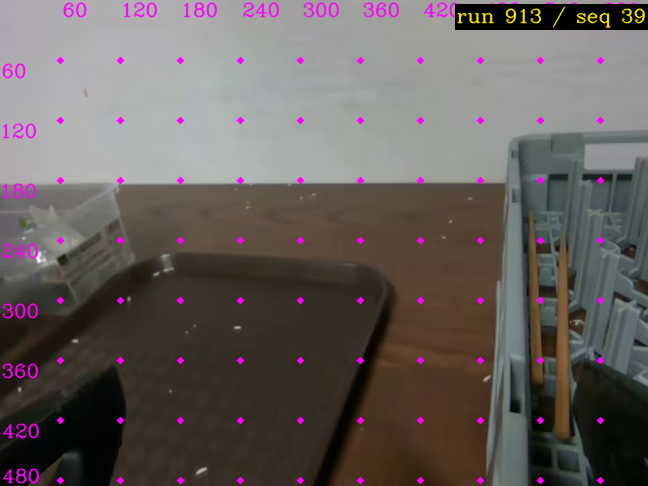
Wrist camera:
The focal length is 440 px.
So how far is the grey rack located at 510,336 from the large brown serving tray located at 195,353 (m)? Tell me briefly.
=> It comes to 0.272 m.
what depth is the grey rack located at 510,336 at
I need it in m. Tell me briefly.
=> Roughly 0.199 m.
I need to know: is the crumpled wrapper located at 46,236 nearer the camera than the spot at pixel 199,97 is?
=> yes
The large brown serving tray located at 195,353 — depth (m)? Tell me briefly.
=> The depth is 0.381 m.
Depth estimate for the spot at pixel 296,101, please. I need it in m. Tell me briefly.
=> That's 0.626 m.
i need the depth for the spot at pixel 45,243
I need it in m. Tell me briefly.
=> Roughly 0.428 m.
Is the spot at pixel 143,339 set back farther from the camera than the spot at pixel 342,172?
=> no
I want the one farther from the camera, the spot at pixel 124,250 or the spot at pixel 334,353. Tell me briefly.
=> I'd go with the spot at pixel 124,250.
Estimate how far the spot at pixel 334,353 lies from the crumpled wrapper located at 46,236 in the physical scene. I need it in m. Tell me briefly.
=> It's about 0.295 m.
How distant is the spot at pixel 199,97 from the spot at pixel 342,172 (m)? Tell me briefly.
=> 0.248 m or so.
